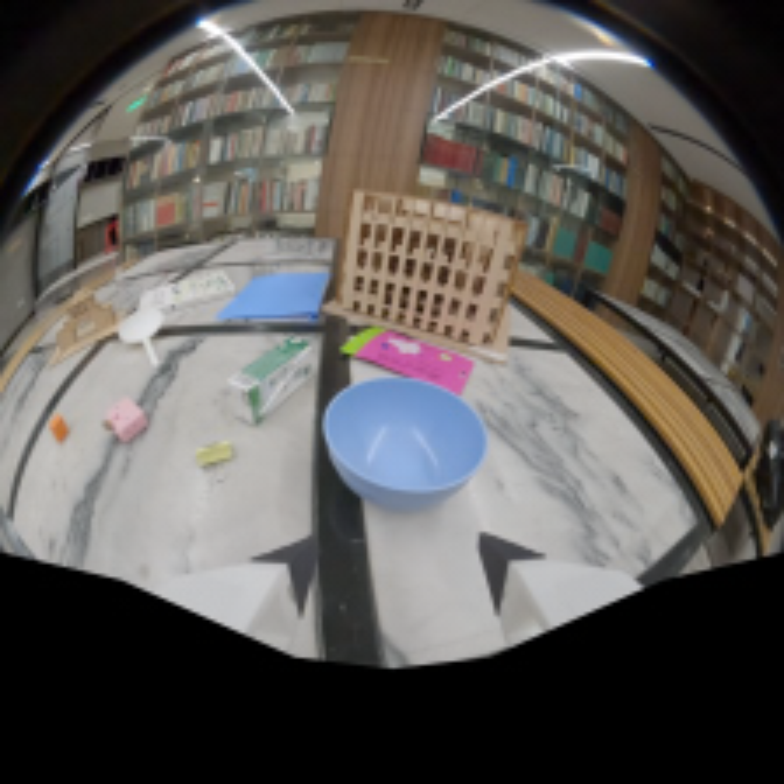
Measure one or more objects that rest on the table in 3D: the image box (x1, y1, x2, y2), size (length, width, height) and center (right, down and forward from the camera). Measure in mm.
1. blue bowl: [322, 378, 486, 511]; [152, 143, 74]; [8, 57, 295] mm

